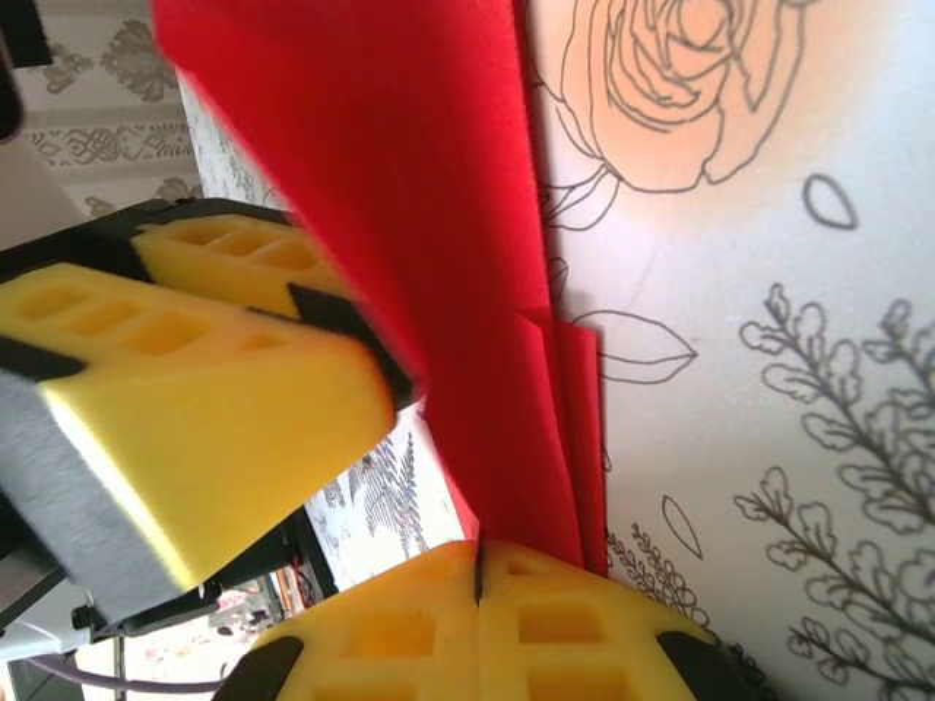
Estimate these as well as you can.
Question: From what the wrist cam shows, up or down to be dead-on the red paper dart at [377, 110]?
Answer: up

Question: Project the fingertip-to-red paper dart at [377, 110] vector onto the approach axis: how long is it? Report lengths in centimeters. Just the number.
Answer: 1.8

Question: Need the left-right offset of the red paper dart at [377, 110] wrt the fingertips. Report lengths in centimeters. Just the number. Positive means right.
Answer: -1.4

